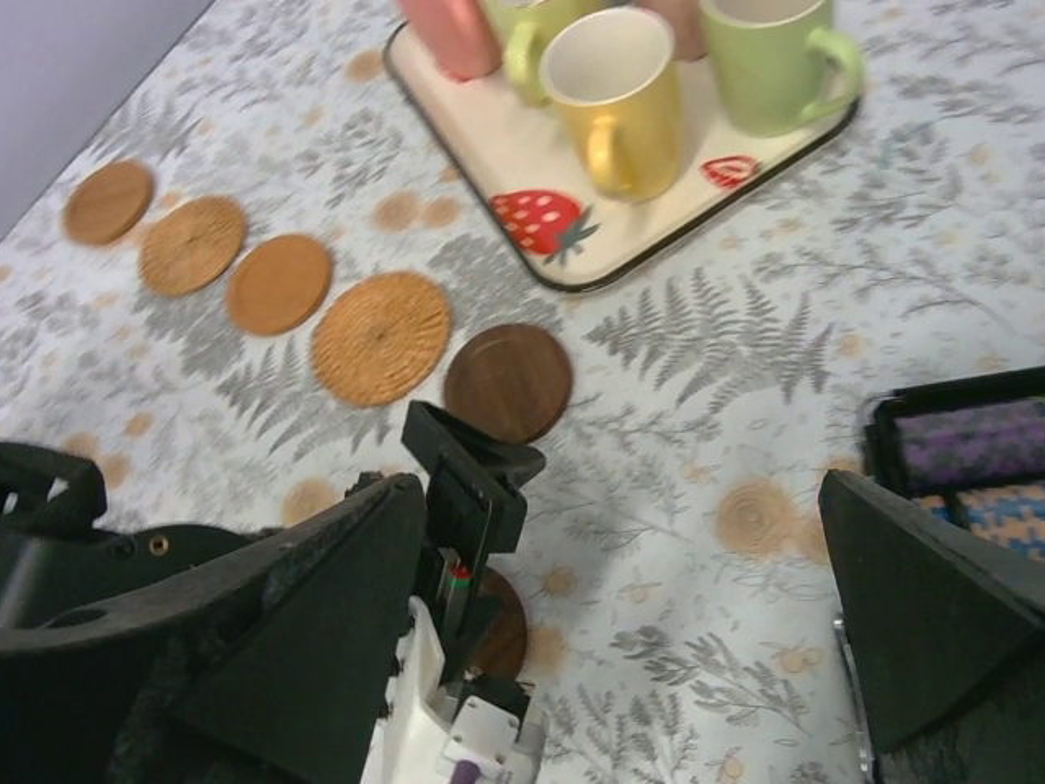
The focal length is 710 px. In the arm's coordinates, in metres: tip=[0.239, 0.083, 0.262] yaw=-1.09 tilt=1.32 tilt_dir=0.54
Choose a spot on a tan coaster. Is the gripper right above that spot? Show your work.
Tan coaster: at (381, 335)
Spot straight below the gripper: (732, 632)
Error right in the picture: about -0.234 m
Error up in the picture: about 0.206 m
Picture right, in the arm's axes = (cos(yaw), sin(yaw)) = (cos(-1.09), sin(-1.09)) = (0.462, -0.887)
Picture up, in the arm's axes = (-sin(yaw), cos(yaw)) = (0.887, 0.462)
Move = error right * picture right + error up * picture up = -0.234 * (0.462, -0.887) + 0.206 * (0.887, 0.462) = (0.075, 0.303) m
Goal = tip + move = (0.239, 0.083) + (0.075, 0.303) = (0.314, 0.386) m
Distance to move = sqrt(0.075^2 + 0.303^2) = 0.312 m
Lined up (within 0.02 m)? 0.312 >= 0.02, so no
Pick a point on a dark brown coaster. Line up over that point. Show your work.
Dark brown coaster: at (510, 368)
Spot straight below the gripper: (732, 632)
Error right in the picture: about -0.134 m
Error up in the picture: about 0.168 m
Picture right, in the arm's axes = (cos(yaw), sin(yaw)) = (cos(-1.09), sin(-1.09)) = (0.462, -0.887)
Picture up, in the arm's axes = (-sin(yaw), cos(yaw)) = (0.887, 0.462)
Move = error right * picture right + error up * picture up = -0.134 * (0.462, -0.887) + 0.168 * (0.887, 0.462) = (0.087, 0.196) m
Goal = tip + move = (0.239, 0.083) + (0.087, 0.196) = (0.326, 0.279) m
Distance to move = sqrt(0.087^2 + 0.196^2) = 0.214 m
Lined up before the move (within 0.02 m)? 0.214 >= 0.02, so no
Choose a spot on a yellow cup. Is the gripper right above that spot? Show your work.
Yellow cup: at (631, 110)
Spot straight below the gripper: (732, 632)
Error right in the picture: about -0.032 m
Error up in the picture: about 0.281 m
Picture right, in the arm's axes = (cos(yaw), sin(yaw)) = (cos(-1.09), sin(-1.09)) = (0.462, -0.887)
Picture up, in the arm's axes = (-sin(yaw), cos(yaw)) = (0.887, 0.462)
Move = error right * picture right + error up * picture up = -0.032 * (0.462, -0.887) + 0.281 * (0.887, 0.462) = (0.234, 0.158) m
Goal = tip + move = (0.239, 0.083) + (0.234, 0.158) = (0.473, 0.241) m
Distance to move = sqrt(0.234^2 + 0.158^2) = 0.282 m
Lined up (within 0.02 m)? 0.282 >= 0.02, so no
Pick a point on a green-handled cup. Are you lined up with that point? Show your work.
Green-handled cup: at (779, 49)
Spot straight below the gripper: (732, 632)
Error right in the picture: about 0.056 m
Error up in the picture: about 0.318 m
Picture right, in the arm's axes = (cos(yaw), sin(yaw)) = (cos(-1.09), sin(-1.09)) = (0.462, -0.887)
Picture up, in the arm's axes = (-sin(yaw), cos(yaw)) = (0.887, 0.462)
Move = error right * picture right + error up * picture up = 0.056 * (0.462, -0.887) + 0.318 * (0.887, 0.462) = (0.308, 0.097) m
Goal = tip + move = (0.239, 0.083) + (0.308, 0.097) = (0.547, 0.180) m
Distance to move = sqrt(0.308^2 + 0.097^2) = 0.323 m
Lined up (within 0.02 m)? 0.323 >= 0.02, so no
